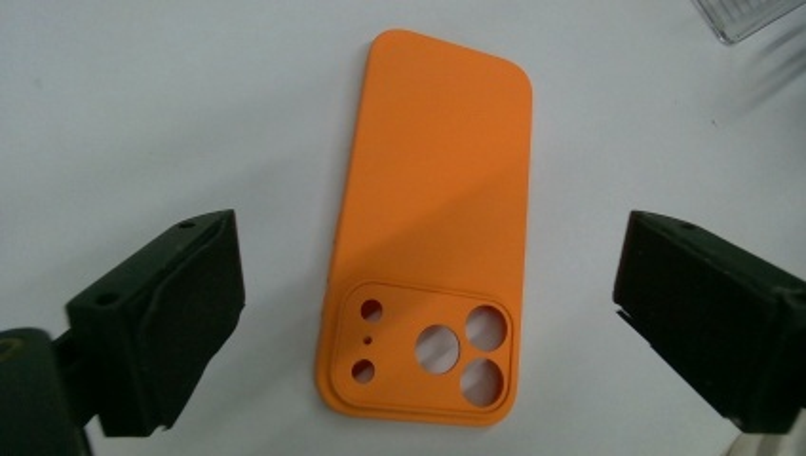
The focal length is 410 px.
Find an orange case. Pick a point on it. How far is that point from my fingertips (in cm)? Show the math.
Where the fingertips would meet: pixel (438, 255), depth ≈ 11.4 cm
Orange case: pixel (426, 261), depth ≈ 15.7 cm
Forward = object depth - fingertip depth = 15.7 - 11.4 = 4.3 cm
Right of the fingertips ≈ -0.1 cm
Down from the fingertips ≈ 0.5 cm
Straight-line distance = √(forward² + right² + down²) = √(4.3² + (-0.1)² + 0.5²) = 4.3 cm
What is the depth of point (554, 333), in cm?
17.7
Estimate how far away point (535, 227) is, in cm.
18.6
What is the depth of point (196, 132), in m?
0.16
